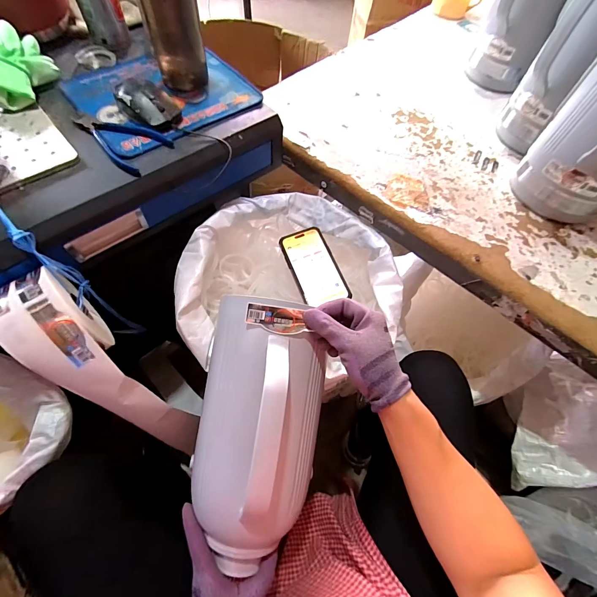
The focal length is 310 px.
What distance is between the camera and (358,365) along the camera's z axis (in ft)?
1.128

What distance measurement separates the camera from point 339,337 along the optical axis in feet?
1.155

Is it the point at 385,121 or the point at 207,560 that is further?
the point at 385,121

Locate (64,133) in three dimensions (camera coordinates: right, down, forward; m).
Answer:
(-0.330, -0.233, 0.440)

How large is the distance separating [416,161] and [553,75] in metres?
0.245

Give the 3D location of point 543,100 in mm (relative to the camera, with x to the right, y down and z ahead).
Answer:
(435, -352, 554)

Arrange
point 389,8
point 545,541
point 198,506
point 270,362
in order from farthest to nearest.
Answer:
point 389,8, point 545,541, point 198,506, point 270,362

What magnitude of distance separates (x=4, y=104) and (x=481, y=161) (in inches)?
30.97

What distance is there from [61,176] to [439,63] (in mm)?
853

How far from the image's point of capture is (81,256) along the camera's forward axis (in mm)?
437

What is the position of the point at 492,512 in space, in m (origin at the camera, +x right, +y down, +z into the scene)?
(0.192, 0.211, 0.309)

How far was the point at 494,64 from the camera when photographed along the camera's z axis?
70.1 centimetres

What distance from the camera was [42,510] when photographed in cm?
38.9

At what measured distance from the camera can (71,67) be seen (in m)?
0.515

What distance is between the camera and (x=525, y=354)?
0.658 meters

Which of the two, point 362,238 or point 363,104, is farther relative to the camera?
point 363,104

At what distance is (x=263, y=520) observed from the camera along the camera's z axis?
0.344 m

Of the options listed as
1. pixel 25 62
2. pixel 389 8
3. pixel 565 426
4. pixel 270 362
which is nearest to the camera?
pixel 270 362

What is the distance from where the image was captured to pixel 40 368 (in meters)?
0.347

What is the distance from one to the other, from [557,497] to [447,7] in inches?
48.31

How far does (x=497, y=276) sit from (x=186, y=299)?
0.485m

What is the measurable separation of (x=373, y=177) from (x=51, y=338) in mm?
530

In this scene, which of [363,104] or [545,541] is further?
[363,104]
